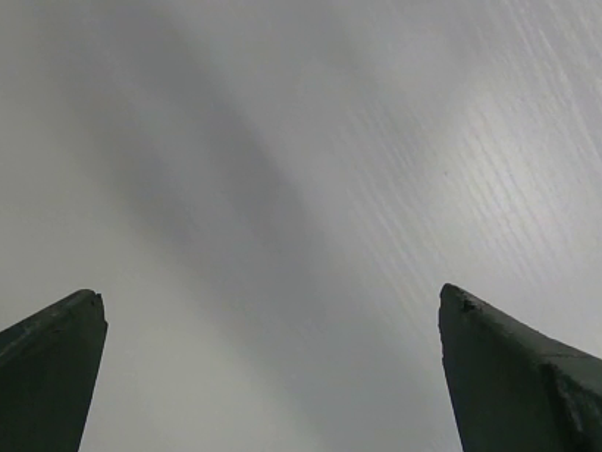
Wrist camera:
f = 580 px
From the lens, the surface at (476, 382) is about 12.2 cm away.
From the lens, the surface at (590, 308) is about 24.4 cm away.
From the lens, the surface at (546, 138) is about 21.9 cm away.
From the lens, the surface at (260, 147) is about 23.3 cm away.
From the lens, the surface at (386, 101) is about 22.1 cm away.
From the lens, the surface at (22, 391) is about 9.8 cm away.
